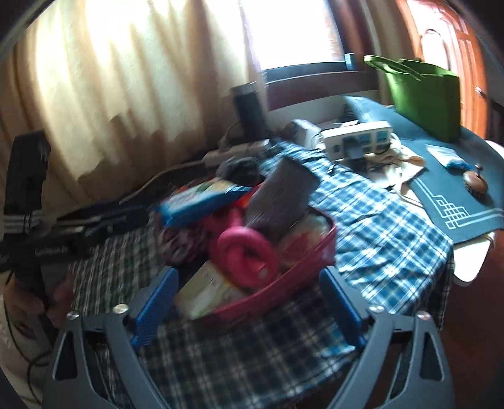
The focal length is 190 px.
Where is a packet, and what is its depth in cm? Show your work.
Location: (201, 198)
Edges: (161, 219), (236, 184)
Apparent size = sqrt((236 - 161)^2 + (219 - 184)^2) = 83 px
Actual size: about 8.6 cm
Distance = focal length * actual size / apparent size = 190 * 8.6 / 83 = 19.7 cm
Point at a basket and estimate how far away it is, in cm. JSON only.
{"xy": [283, 283], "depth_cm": 15.8}
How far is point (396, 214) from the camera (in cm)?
21.7
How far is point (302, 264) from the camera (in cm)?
16.1
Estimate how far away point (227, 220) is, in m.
0.20
